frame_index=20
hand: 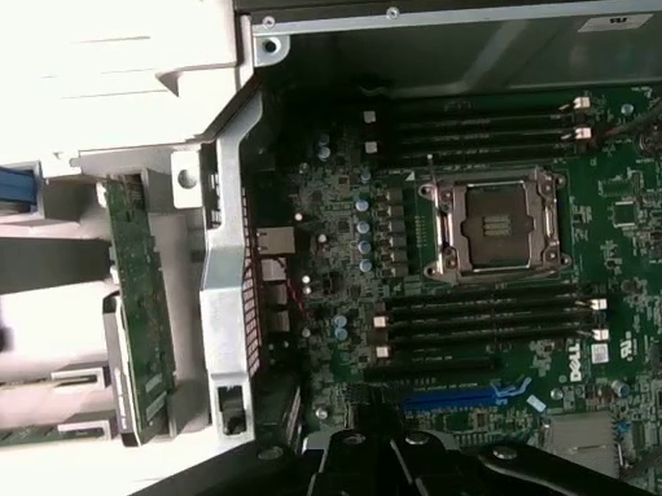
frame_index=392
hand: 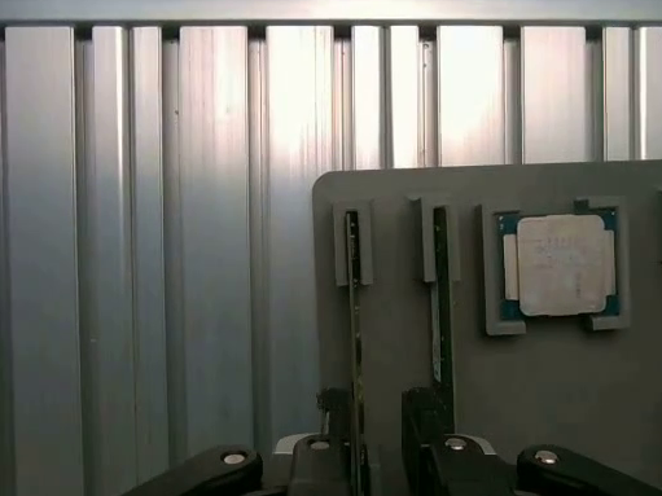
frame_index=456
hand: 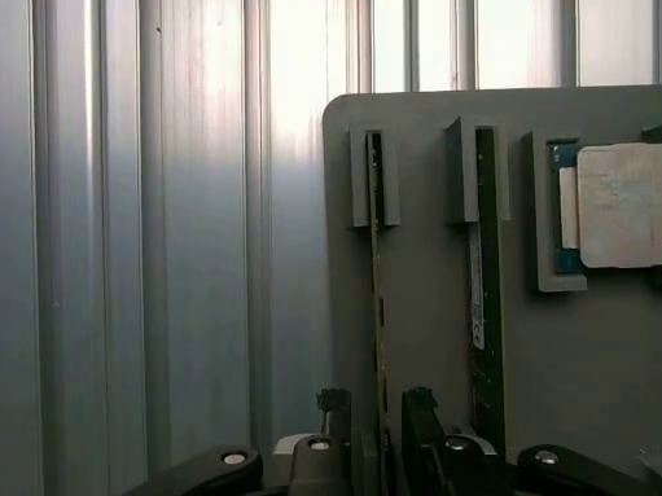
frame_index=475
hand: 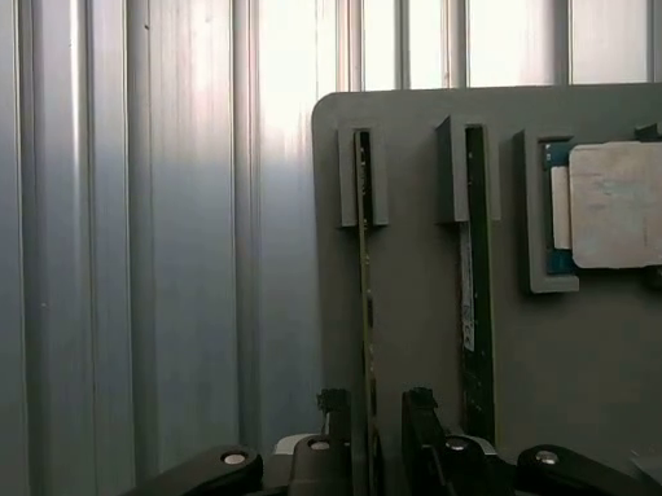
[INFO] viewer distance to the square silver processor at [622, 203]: 17.0 centimetres
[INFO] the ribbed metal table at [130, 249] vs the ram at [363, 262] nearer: the ram
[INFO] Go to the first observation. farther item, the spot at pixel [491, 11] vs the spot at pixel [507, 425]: the spot at pixel [507, 425]
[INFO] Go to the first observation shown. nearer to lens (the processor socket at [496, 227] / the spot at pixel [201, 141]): the spot at pixel [201, 141]
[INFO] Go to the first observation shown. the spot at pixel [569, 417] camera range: 34.9 centimetres
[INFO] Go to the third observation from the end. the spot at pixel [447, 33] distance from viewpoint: 23.5 centimetres
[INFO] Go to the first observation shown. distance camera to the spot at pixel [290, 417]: 29.1 centimetres
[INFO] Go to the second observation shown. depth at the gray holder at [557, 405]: 23.0 centimetres
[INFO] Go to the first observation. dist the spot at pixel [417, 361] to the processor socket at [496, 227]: 10.8 centimetres
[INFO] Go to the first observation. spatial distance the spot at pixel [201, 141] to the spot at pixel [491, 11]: 13.2 centimetres
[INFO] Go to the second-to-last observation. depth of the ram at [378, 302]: 16.6 centimetres
